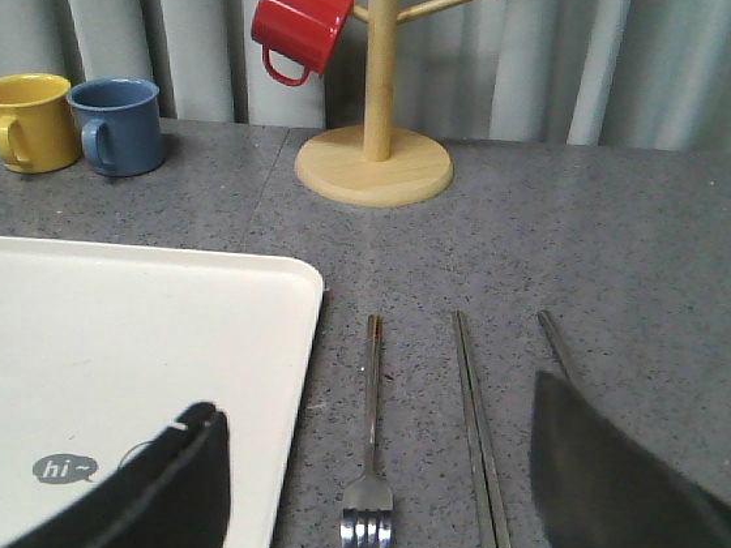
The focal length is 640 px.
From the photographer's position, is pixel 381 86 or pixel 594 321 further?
pixel 381 86

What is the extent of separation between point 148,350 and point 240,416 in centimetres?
8.3

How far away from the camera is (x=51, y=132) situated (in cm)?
56.7

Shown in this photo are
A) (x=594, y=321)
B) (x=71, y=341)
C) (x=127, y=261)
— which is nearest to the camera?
(x=71, y=341)

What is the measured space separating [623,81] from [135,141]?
478 millimetres

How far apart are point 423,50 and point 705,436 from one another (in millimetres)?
448

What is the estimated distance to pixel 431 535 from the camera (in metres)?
0.309

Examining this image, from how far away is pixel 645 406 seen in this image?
1.244ft

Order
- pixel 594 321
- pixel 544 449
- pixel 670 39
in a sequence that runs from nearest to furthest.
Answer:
1. pixel 544 449
2. pixel 594 321
3. pixel 670 39

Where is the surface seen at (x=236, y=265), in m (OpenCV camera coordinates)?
(-0.093, -0.006, 0.465)

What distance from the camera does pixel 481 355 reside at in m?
0.410

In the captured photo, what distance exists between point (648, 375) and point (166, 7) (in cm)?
54.4

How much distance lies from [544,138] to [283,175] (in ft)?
0.936

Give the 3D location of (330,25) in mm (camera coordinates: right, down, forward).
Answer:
(-28, -201, 520)

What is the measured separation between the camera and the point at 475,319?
43.8 centimetres

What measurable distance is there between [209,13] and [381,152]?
0.750ft

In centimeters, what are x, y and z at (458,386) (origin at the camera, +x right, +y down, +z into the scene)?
(5.6, 6.8, 38.7)

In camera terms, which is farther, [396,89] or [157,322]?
[396,89]

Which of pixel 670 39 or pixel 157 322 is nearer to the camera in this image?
pixel 157 322

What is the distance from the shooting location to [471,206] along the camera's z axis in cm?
56.1

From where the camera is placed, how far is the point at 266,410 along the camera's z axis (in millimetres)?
365

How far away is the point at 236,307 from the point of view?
43.5cm

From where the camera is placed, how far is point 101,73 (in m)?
0.675
